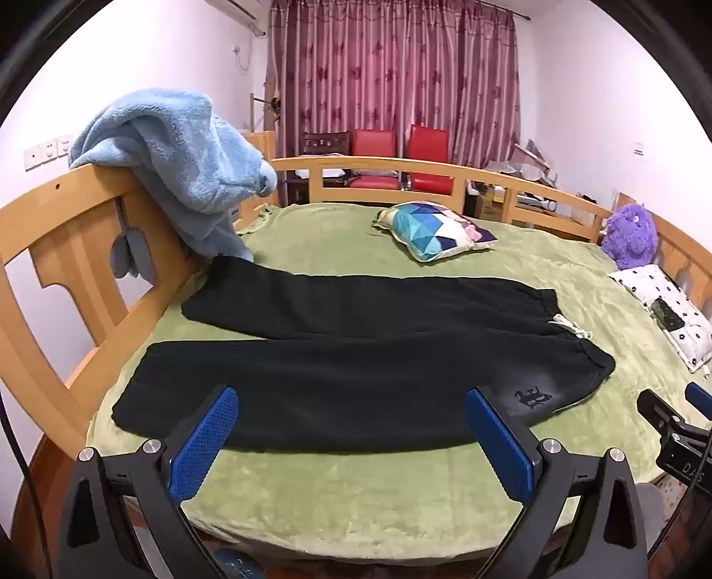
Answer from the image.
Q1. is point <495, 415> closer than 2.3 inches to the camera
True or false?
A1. False.

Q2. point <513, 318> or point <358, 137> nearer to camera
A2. point <513, 318>

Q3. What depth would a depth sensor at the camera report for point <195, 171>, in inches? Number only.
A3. 16.5

